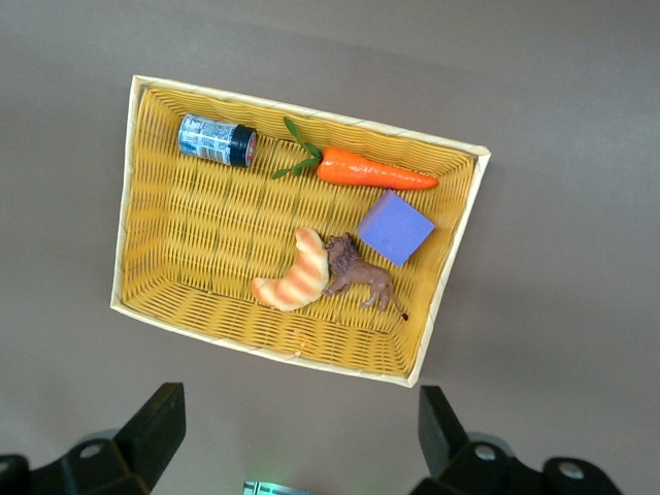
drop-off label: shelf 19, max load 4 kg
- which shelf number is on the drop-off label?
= The label says shelf 19.
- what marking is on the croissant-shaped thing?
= Darker orange-brown stripes
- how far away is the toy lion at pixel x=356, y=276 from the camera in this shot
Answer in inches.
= 19.4
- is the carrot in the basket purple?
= No, the carrot is orange with a green top.
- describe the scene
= A yellow wicker basket on a grey surface holds a toy lion, a carrot, a croissant-shaped item, a purple block and a small cylindrical container, with black gripper fingers at the bottom edge.
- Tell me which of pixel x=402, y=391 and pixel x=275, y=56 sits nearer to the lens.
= pixel x=275, y=56
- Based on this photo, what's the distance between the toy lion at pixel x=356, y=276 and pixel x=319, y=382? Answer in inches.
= 7.0
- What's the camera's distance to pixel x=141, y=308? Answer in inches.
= 19.6
